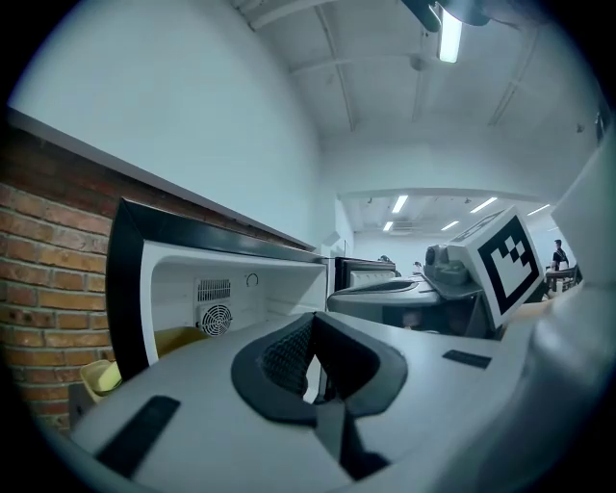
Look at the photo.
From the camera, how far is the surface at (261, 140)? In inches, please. 29.8 inches or so.
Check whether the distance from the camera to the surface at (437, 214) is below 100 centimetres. Nope.
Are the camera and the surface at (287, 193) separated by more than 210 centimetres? Nope.
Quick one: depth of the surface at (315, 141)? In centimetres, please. Looks like 172.0 centimetres.
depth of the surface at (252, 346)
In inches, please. Roughly 2.4 inches.
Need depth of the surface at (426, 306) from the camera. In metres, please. 0.086 metres from the camera.
